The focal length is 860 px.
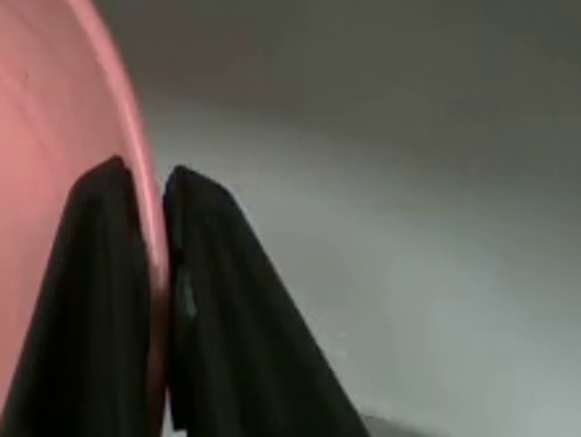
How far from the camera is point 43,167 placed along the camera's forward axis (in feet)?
0.425

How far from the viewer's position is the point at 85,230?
0.326 feet

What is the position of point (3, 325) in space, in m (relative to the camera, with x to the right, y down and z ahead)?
(-0.045, 0.017, 0.132)

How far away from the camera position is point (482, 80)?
0.284 m

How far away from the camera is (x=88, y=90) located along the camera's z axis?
0.121 meters

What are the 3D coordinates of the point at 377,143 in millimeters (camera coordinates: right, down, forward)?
(25, -23, 277)

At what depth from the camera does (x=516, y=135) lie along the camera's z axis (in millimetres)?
274

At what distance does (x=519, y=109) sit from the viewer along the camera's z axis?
10.97 inches

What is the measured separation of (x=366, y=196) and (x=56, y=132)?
0.153m

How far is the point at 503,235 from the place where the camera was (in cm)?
26.3

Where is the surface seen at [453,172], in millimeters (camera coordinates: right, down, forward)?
(46, -13, 270)

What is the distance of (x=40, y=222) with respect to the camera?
130mm

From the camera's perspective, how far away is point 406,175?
27.1cm
